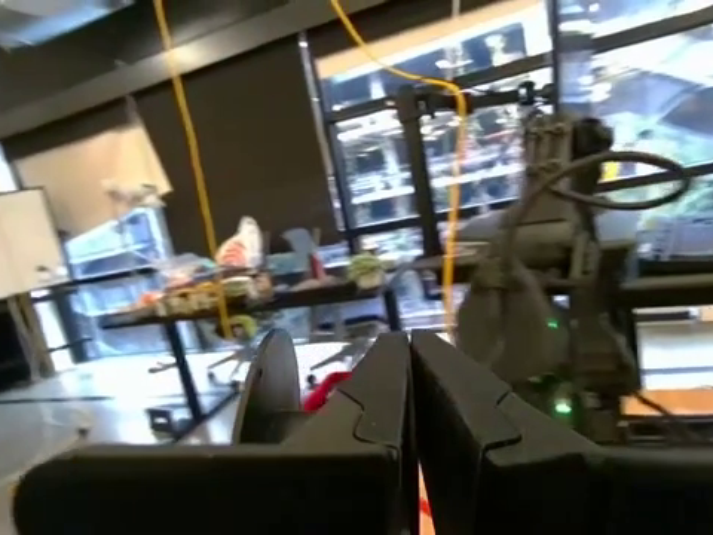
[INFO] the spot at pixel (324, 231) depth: 3.53 meters.
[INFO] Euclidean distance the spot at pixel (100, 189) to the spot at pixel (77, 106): 0.67 meters.
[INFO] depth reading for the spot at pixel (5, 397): 4.04 meters.
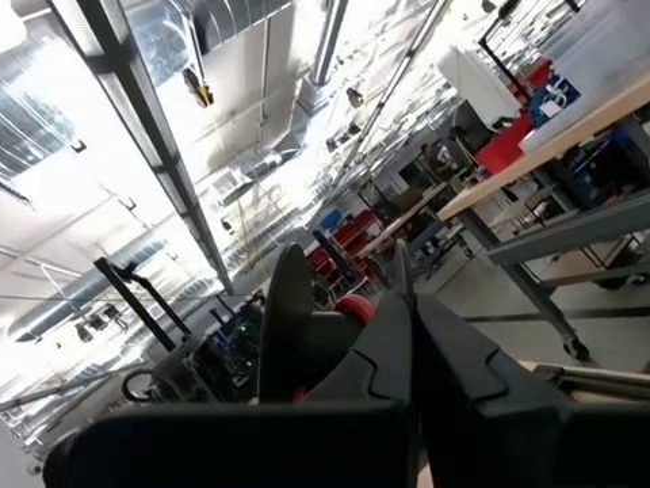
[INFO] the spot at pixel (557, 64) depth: 1.15 meters.
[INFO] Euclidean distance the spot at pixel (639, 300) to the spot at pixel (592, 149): 1.25 meters.
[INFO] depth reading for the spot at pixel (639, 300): 2.04 meters.
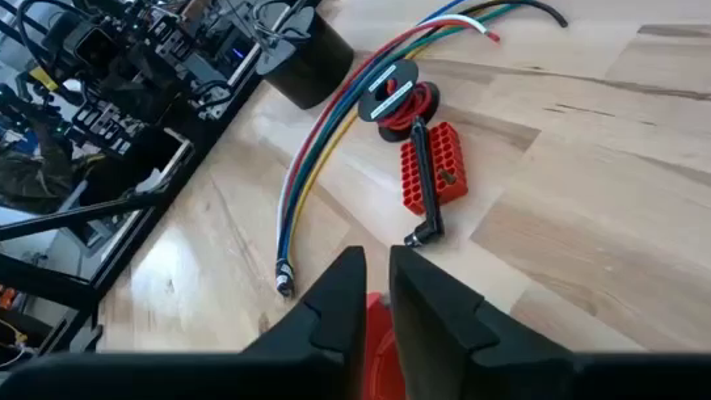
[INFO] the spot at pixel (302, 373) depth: 0.03 meters.
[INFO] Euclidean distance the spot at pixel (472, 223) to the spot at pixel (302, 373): 0.26 meters.
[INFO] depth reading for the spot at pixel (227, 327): 0.43 meters.
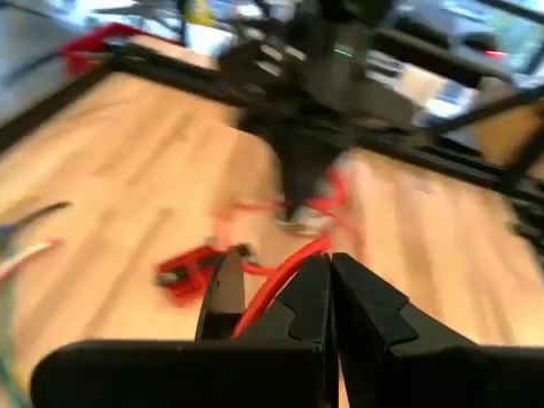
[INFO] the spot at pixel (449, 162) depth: 0.66 meters.
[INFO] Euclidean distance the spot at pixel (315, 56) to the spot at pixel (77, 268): 0.28 meters.
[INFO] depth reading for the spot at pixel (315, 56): 0.26 meters.
